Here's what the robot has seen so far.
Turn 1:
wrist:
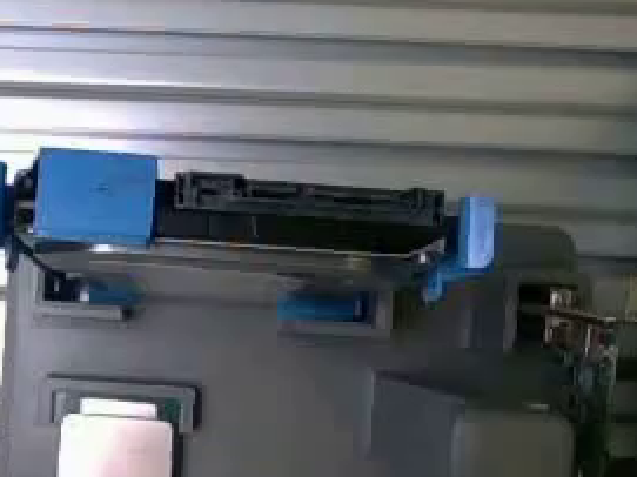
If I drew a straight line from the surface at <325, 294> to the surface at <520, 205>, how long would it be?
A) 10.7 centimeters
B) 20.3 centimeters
A) 10.7 centimeters

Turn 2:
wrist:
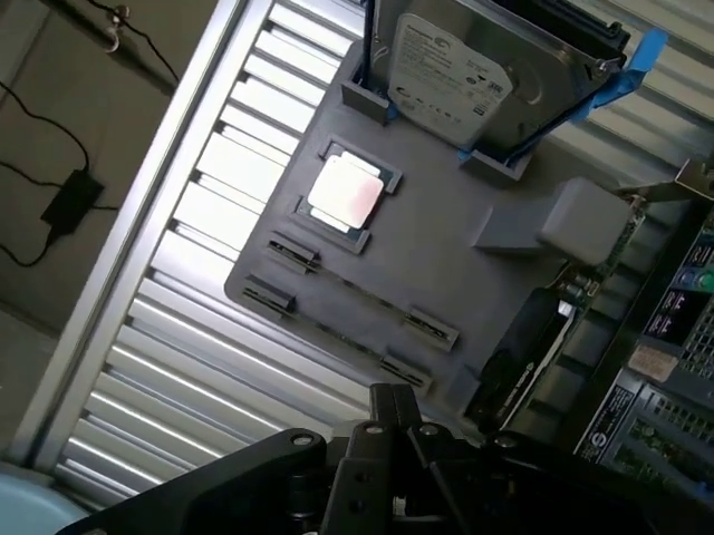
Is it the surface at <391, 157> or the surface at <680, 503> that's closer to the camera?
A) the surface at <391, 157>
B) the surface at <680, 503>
B) the surface at <680, 503>

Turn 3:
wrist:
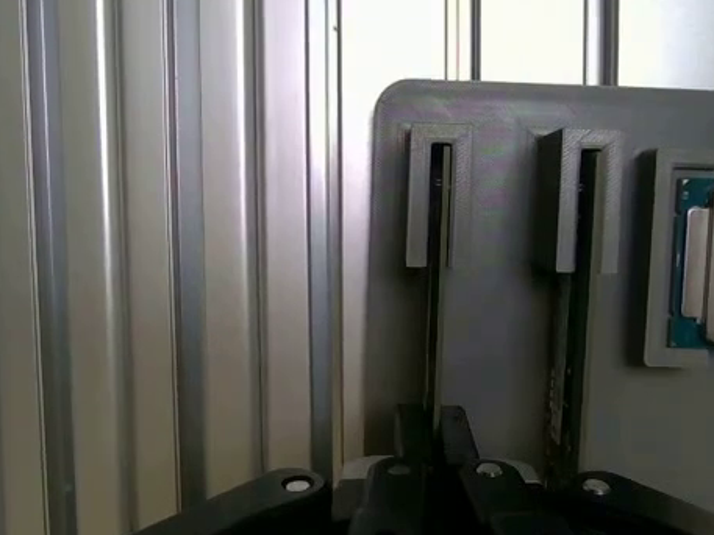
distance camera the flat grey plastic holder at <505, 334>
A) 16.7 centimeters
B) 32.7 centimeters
A) 16.7 centimeters

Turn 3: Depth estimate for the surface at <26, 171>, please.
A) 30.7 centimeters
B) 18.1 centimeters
B) 18.1 centimeters

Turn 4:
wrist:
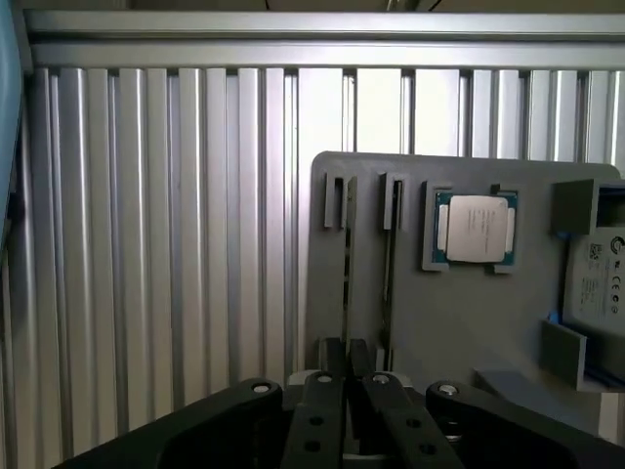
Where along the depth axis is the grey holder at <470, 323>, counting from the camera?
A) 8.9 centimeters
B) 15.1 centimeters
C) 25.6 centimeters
C) 25.6 centimeters

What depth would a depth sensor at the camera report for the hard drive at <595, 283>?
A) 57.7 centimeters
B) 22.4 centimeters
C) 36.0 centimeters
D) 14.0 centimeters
B) 22.4 centimeters

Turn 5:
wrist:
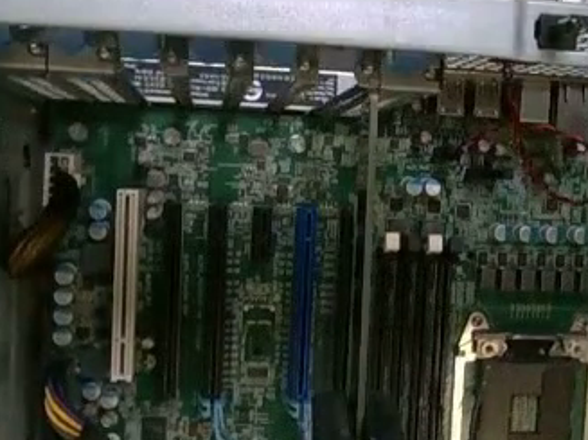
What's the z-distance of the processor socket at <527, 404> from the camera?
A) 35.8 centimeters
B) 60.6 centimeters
A) 35.8 centimeters

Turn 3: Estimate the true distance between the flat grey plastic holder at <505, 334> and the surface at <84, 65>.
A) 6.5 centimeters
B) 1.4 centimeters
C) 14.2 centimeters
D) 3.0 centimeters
C) 14.2 centimeters

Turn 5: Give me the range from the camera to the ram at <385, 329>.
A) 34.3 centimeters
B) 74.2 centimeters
A) 34.3 centimeters

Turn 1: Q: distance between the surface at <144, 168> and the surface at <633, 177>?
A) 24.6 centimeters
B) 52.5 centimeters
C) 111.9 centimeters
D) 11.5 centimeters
A) 24.6 centimeters

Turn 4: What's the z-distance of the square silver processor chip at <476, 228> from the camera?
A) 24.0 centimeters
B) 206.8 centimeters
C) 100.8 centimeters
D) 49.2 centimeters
A) 24.0 centimeters

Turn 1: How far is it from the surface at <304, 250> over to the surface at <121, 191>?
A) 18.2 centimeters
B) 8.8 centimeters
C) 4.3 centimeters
C) 4.3 centimeters

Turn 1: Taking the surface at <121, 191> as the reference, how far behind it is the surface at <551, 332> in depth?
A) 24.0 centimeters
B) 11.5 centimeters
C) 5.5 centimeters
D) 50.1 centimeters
B) 11.5 centimeters

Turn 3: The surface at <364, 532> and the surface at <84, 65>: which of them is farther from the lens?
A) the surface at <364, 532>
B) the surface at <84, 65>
B) the surface at <84, 65>

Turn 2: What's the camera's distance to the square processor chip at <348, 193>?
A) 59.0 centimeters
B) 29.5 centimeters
B) 29.5 centimeters

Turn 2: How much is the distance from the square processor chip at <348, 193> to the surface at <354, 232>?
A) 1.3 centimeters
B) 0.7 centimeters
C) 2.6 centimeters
C) 2.6 centimeters

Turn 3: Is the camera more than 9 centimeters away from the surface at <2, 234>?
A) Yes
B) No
A) Yes

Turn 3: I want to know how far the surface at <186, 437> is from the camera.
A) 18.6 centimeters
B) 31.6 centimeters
A) 18.6 centimeters

